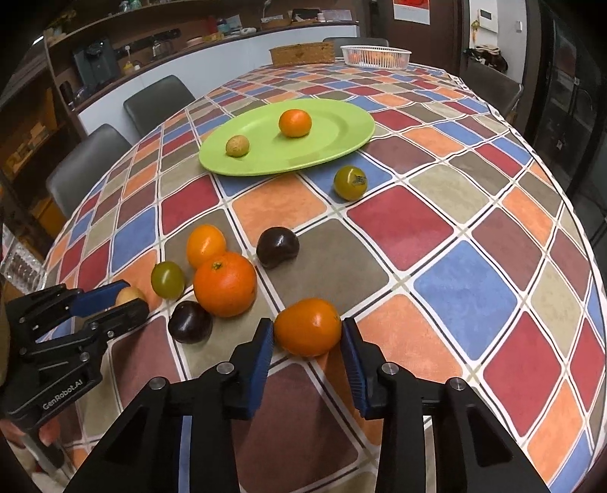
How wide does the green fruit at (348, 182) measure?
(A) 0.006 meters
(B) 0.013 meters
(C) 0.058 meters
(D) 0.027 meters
D
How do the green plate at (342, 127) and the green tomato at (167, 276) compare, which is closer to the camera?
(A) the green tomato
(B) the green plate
A
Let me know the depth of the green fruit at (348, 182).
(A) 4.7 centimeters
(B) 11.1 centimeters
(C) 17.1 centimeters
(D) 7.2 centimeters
C
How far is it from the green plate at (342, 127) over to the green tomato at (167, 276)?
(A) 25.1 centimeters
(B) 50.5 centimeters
A
